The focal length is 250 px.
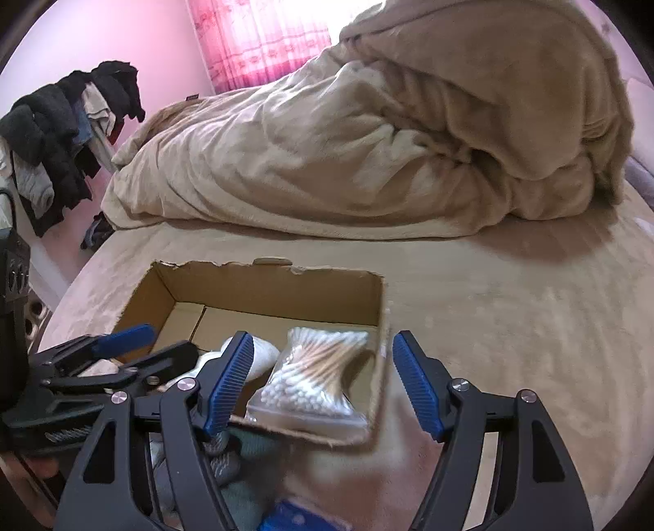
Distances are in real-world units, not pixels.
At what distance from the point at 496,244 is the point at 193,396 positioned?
13.80 inches

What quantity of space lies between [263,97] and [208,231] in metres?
0.326

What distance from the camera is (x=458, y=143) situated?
0.899 ft

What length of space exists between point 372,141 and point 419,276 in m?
0.163

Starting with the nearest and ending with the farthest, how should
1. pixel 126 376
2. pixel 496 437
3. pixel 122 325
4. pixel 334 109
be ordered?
pixel 126 376 → pixel 496 437 → pixel 122 325 → pixel 334 109

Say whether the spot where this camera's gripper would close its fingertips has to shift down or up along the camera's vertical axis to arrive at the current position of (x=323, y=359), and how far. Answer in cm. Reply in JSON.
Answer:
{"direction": "down", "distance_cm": 3.0}

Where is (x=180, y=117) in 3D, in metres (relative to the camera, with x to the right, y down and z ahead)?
(-0.433, -0.456, 0.569)

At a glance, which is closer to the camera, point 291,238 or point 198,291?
point 198,291

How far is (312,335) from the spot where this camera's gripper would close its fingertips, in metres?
0.063

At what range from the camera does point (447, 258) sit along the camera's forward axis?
27.7 centimetres

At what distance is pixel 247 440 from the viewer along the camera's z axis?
16.8cm

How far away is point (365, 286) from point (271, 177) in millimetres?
200

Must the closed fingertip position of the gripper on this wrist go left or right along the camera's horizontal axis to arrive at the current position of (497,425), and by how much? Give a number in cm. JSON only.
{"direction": "right", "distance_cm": 5.9}

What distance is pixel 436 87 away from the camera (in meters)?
0.225

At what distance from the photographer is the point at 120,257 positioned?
43.4cm

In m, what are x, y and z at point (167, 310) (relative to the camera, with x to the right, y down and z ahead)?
(-0.194, 0.053, 0.266)

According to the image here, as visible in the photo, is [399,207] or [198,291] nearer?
[198,291]

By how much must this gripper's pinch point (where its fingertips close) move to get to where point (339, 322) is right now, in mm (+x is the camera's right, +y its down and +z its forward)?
(14, 16, 105)

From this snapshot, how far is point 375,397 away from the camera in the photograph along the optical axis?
0.403 feet

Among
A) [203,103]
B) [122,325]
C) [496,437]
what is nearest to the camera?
[496,437]

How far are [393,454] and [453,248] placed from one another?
9.57 inches

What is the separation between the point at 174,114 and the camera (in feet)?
1.842

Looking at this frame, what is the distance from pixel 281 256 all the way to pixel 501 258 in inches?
11.31

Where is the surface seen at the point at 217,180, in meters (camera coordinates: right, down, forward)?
(-0.168, -0.137, 0.356)

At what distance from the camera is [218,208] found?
1.229 ft

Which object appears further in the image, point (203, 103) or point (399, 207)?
point (203, 103)

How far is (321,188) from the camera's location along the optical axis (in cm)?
30.0
